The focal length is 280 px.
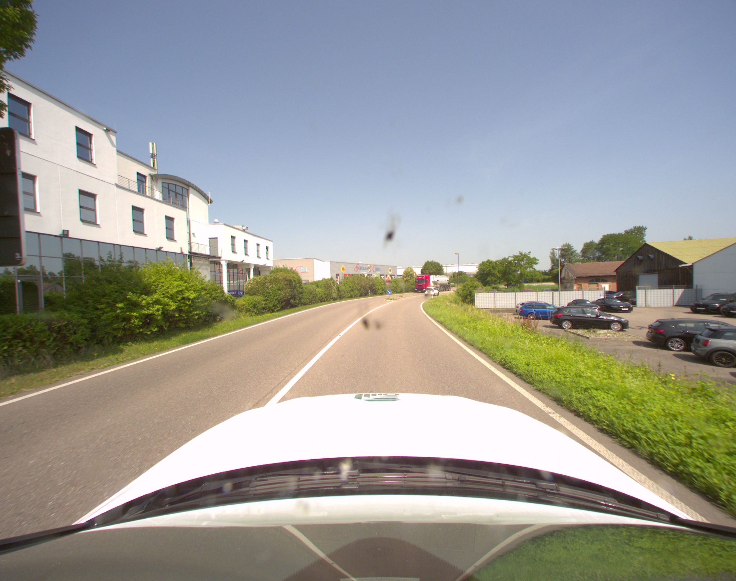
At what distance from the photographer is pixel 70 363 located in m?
5.57

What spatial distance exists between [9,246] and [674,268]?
53335 millimetres

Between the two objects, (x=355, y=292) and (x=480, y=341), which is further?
(x=355, y=292)

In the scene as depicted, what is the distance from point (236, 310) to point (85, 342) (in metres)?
6.97

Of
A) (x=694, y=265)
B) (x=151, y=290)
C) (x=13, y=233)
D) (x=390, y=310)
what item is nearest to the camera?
(x=13, y=233)

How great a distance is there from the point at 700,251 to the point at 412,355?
49126mm

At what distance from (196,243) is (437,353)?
35.6m

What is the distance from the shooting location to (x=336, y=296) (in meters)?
32.4

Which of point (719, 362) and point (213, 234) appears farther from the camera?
point (213, 234)

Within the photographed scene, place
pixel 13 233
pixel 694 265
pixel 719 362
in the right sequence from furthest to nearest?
pixel 694 265 → pixel 719 362 → pixel 13 233

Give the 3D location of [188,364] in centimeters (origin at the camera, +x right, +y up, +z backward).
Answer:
(-380, -155, -568)

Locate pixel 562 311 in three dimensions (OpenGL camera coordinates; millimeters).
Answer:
(13320, -1578, -19381)

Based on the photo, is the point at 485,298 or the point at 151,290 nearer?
the point at 151,290

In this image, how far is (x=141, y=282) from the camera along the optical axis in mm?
7709

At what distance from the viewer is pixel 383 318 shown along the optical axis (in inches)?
581

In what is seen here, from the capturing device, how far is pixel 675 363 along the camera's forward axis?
10805mm

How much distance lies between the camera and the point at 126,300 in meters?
7.31

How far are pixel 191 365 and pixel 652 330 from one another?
63.4 ft

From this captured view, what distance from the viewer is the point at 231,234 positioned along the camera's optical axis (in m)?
36.6

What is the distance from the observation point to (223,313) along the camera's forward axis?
1302cm

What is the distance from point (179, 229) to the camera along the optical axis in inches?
1079

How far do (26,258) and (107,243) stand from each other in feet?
67.1

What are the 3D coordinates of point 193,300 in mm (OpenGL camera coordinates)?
(-6093, -377, -9348)
